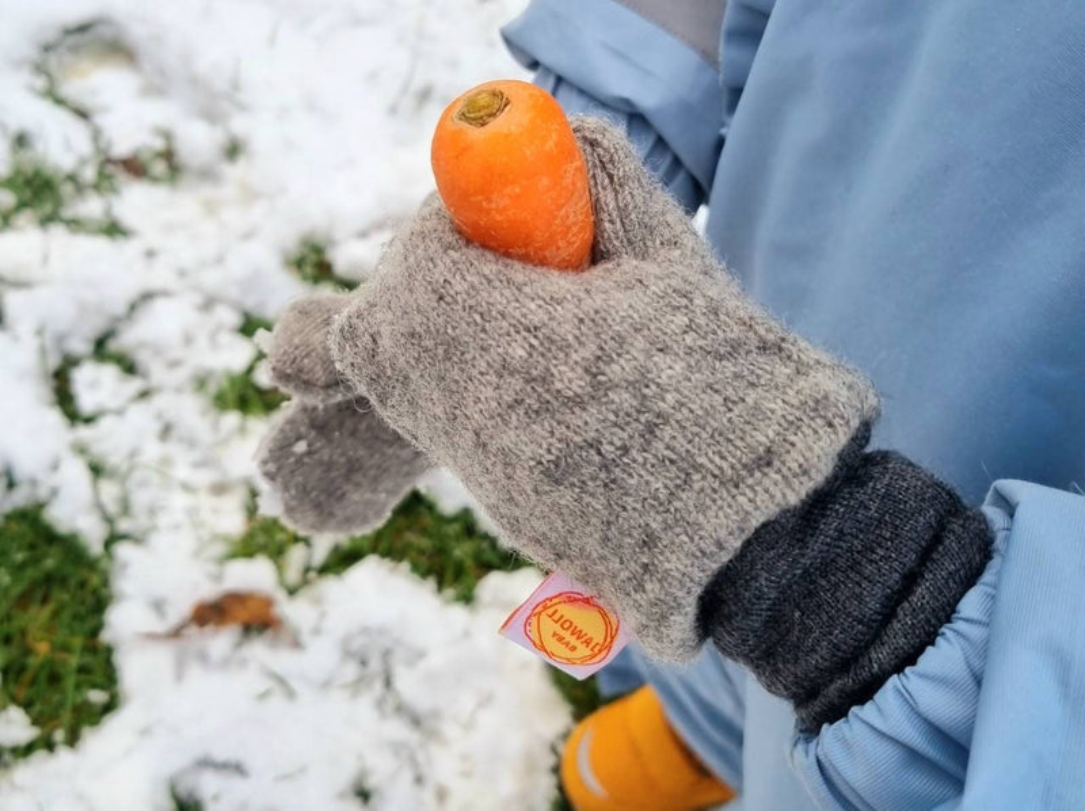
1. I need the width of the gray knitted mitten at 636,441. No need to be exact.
7 cm
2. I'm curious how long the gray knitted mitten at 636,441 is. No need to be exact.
15 cm
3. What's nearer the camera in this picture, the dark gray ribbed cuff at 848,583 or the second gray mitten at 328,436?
The dark gray ribbed cuff
